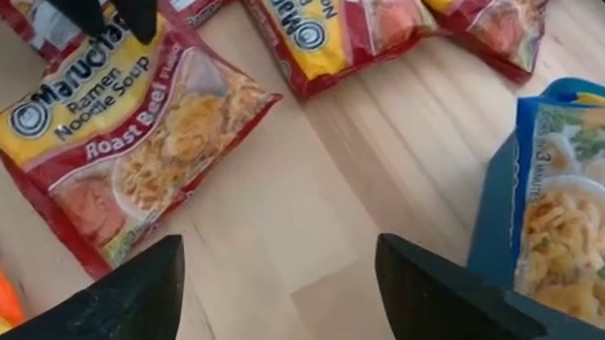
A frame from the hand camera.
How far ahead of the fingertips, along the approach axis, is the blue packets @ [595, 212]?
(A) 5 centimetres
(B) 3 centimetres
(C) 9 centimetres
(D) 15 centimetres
(A)
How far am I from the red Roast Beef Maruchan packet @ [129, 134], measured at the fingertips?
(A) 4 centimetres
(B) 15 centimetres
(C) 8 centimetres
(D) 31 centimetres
(B)
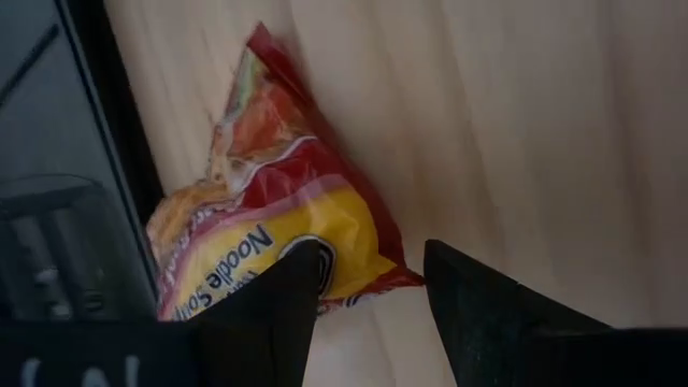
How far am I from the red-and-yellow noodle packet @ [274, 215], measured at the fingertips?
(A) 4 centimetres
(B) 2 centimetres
(A)
